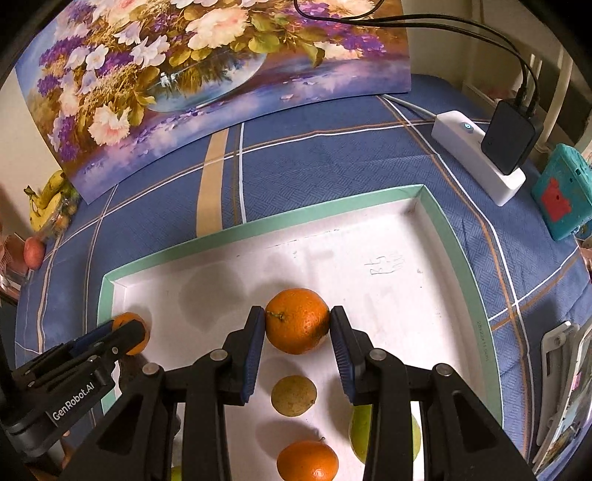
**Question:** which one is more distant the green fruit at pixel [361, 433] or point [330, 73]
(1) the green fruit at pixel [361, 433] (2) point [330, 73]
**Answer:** 2

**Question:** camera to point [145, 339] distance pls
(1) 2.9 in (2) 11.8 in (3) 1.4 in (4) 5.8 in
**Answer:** 4

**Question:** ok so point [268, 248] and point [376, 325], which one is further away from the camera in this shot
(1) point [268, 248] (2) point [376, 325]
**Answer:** 1

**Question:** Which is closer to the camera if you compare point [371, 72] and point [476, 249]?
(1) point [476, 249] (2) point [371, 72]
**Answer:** 1

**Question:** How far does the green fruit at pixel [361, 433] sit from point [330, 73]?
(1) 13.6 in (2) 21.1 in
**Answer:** 1

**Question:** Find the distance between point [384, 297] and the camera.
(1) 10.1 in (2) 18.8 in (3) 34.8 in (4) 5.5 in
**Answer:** 4

